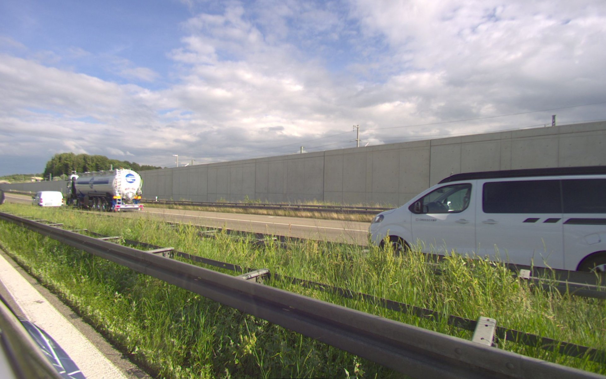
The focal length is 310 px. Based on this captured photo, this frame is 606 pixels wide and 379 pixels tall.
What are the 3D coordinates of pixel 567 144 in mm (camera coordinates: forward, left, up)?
(18603, -15938, 2537)

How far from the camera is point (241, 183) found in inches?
1523

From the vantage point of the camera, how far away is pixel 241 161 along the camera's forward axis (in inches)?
1527

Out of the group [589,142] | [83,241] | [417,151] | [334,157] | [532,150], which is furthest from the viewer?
[334,157]

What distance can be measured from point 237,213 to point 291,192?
21.9ft

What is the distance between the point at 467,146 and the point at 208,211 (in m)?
23.9

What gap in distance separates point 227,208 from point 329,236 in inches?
776

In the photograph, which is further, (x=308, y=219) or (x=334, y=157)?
(x=334, y=157)

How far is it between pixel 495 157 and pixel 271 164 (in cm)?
2157

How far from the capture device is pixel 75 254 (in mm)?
6295

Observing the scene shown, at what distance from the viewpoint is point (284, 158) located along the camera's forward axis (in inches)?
1337

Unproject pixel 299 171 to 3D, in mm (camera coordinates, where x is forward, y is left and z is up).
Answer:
(32480, -86, 1674)

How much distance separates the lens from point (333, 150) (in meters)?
29.7

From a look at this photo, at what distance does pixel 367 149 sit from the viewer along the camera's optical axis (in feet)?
89.7

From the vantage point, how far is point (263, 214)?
2662 centimetres

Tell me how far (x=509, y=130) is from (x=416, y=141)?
6044mm

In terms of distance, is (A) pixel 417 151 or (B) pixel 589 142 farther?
(A) pixel 417 151

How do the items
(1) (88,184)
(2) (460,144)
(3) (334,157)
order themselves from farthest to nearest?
(1) (88,184) → (3) (334,157) → (2) (460,144)

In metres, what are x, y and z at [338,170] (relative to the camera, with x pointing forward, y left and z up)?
(29.26, -3.76, 1.65)

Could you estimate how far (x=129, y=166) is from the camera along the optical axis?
27.0 meters

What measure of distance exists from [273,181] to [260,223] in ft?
55.0

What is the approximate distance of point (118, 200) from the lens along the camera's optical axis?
1096 inches

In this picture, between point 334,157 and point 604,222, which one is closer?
point 604,222
